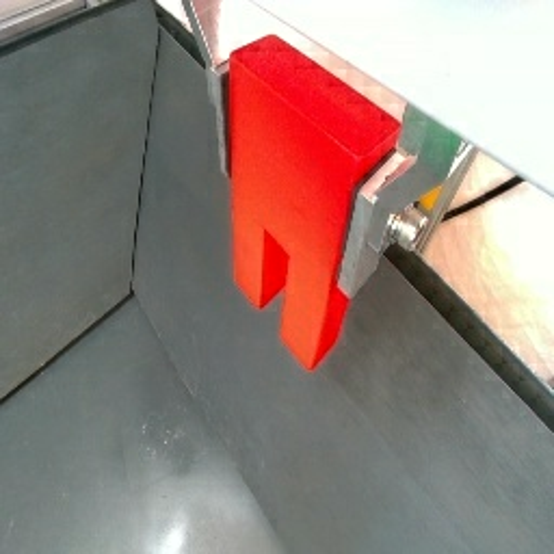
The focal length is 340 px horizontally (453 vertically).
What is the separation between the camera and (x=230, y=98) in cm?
13.6

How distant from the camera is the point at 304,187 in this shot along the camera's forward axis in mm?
125

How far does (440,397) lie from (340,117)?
0.186 m

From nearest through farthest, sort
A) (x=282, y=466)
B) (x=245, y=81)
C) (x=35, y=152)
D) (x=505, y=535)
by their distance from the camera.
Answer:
(x=245, y=81) < (x=505, y=535) < (x=282, y=466) < (x=35, y=152)

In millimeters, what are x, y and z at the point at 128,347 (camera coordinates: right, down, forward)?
(-157, 57, 375)

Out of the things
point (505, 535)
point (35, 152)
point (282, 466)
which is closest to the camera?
point (505, 535)

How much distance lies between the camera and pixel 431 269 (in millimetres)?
252

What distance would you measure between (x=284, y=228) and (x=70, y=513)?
12.05 inches

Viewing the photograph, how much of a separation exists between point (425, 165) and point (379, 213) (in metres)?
0.017

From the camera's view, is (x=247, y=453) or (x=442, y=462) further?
(x=247, y=453)

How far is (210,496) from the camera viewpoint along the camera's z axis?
0.318 m

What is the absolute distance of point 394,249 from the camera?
0.269m

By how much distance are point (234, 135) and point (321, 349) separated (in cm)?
8.6

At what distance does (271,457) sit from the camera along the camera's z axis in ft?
0.984

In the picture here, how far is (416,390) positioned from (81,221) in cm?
34.4

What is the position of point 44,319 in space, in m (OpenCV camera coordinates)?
(-0.235, 0.031, 0.349)

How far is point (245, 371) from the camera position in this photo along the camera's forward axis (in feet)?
1.029

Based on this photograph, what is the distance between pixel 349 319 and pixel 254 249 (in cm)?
12.6

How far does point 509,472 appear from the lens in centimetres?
21.6

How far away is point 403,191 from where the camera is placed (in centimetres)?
9.9

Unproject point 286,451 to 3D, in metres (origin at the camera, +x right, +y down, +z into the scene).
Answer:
(0.014, 0.111, 0.293)

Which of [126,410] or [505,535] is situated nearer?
[505,535]
